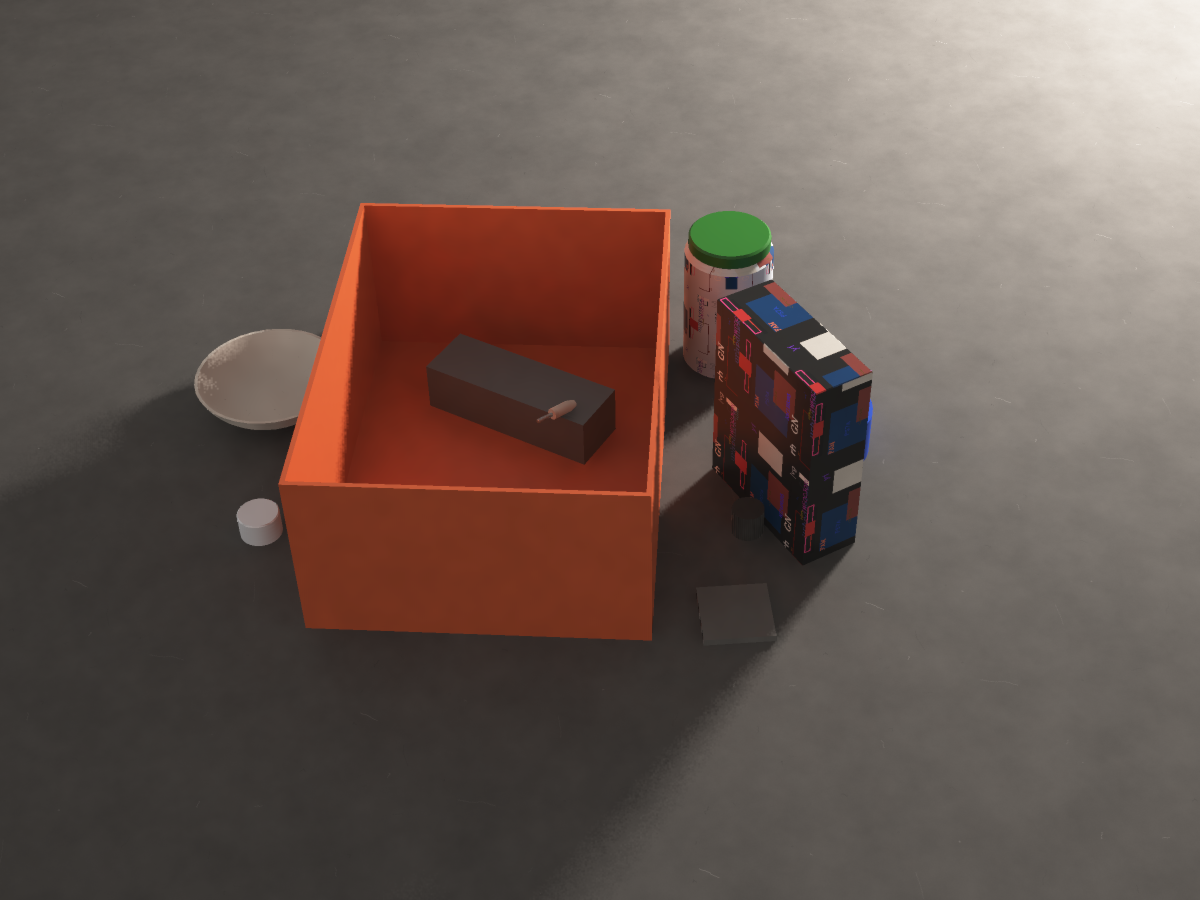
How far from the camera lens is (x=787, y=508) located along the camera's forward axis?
1578 mm

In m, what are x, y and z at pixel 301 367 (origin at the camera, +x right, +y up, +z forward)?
(-0.301, 0.083, 1.800)

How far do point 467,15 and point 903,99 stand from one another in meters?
0.591

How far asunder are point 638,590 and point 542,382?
11.68 inches

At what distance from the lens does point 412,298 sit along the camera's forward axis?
1.800 m

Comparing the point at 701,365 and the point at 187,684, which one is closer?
the point at 187,684

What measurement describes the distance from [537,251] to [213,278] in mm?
400

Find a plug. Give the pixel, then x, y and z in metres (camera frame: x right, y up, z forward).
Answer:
[559,410], at (-0.038, 0.037, 1.660)

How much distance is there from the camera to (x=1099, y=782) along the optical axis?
55.49 inches

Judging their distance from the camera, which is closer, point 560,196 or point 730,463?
point 730,463

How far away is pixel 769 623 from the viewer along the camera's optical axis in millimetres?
1533

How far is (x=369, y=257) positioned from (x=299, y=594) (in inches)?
15.58

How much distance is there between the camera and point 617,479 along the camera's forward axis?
167.7 centimetres

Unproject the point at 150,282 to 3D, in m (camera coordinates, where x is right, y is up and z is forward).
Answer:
(-0.485, 0.181, 1.928)

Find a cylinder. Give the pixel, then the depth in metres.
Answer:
(259, 522), 1.612 metres

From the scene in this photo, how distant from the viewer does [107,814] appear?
4.611 feet

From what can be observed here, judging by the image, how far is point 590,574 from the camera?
1.481 m

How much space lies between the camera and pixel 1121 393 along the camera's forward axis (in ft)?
5.773
